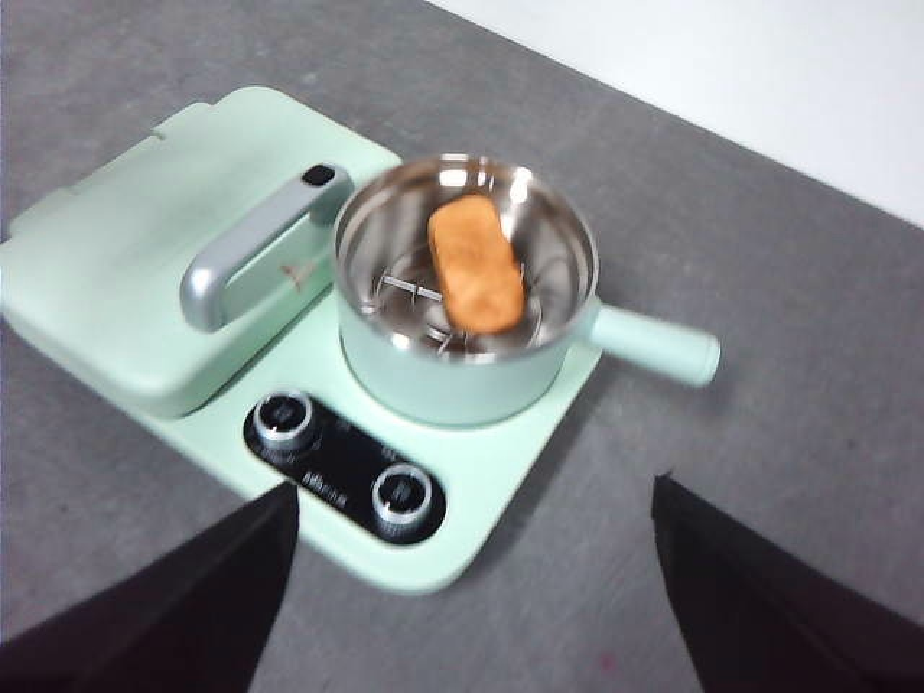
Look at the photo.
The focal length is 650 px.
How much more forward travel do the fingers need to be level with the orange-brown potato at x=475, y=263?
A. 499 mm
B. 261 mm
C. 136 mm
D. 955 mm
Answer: B.
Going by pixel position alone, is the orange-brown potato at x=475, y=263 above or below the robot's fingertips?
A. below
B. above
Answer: B.
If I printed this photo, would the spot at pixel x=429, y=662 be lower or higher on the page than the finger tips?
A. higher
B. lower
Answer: B.
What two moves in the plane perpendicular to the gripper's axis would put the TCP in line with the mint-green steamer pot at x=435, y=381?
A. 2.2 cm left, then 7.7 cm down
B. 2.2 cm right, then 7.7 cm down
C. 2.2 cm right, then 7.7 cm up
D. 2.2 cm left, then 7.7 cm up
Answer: A.
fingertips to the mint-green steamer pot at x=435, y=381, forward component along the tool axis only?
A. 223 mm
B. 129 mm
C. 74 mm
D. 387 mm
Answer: A.
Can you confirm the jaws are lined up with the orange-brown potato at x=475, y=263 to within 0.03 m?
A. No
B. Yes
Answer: B.
